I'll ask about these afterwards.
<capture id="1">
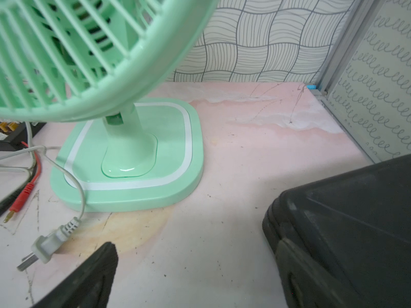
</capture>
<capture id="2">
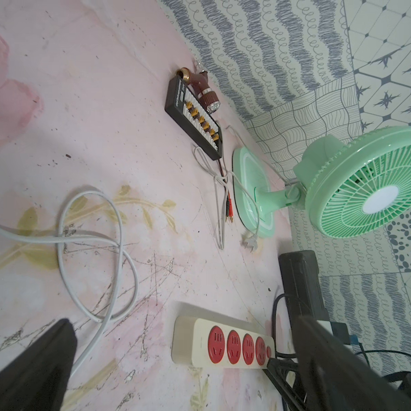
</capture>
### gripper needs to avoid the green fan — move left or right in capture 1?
Right

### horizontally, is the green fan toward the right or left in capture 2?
Right

